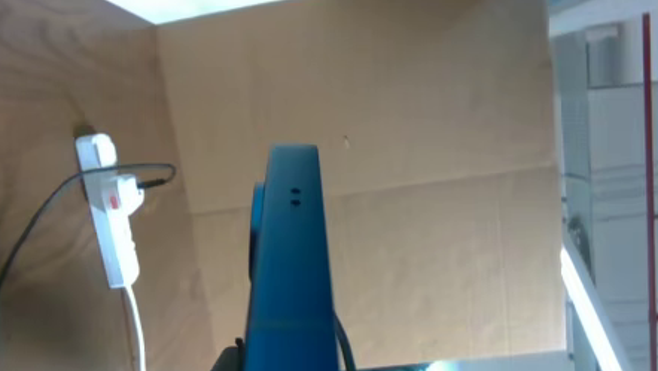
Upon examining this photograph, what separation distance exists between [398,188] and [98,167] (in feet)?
2.026

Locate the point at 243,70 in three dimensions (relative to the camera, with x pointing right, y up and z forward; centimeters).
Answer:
(-17.9, 23.7, 99.8)

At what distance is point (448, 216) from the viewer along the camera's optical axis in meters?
1.037

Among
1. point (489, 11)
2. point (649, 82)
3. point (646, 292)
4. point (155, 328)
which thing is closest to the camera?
point (155, 328)

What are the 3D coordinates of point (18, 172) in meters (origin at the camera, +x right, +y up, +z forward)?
(-0.319, 0.014, 0.466)

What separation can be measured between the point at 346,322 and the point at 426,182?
1.173ft

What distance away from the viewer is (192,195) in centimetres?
105.0

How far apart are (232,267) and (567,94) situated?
9.458ft

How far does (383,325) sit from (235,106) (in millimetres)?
577

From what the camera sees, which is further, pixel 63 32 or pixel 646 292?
pixel 646 292

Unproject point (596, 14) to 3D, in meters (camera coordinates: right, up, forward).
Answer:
(1.238, 0.797, 2.412)

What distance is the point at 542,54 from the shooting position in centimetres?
96.9

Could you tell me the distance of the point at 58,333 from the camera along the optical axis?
0.490 metres

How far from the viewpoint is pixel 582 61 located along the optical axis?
10.316 feet

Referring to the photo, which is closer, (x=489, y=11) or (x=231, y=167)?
(x=489, y=11)

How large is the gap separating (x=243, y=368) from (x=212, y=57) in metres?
0.996

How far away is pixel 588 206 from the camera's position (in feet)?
10.206

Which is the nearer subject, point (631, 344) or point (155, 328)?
point (155, 328)

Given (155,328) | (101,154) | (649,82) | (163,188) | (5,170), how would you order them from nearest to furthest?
(5,170)
(101,154)
(155,328)
(163,188)
(649,82)

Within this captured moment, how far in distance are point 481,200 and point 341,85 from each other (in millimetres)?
371

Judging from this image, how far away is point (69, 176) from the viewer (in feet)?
1.843

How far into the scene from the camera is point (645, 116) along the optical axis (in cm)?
297.3

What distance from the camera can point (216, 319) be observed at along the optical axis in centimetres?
109.8
